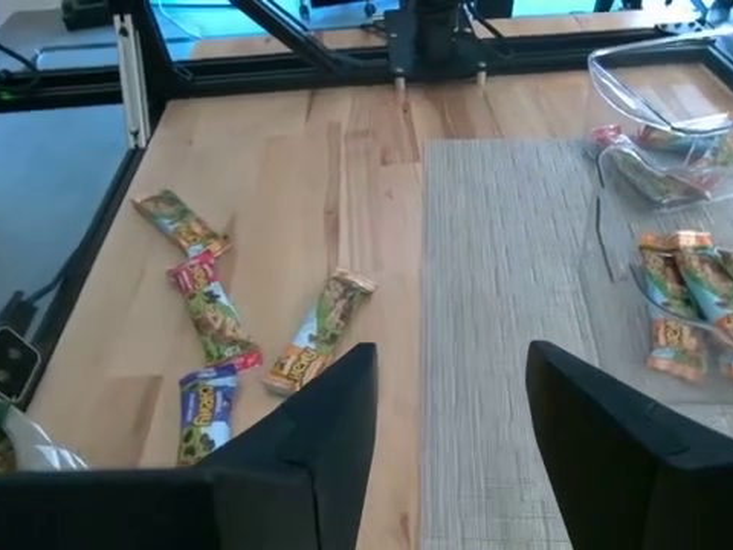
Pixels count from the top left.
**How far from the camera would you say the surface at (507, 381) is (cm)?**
35.4

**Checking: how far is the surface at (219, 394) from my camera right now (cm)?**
35.6

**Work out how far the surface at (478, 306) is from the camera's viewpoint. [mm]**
402

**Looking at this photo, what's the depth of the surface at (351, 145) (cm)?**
57.1

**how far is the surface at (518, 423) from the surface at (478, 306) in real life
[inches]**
4.1

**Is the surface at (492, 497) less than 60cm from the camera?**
Yes.

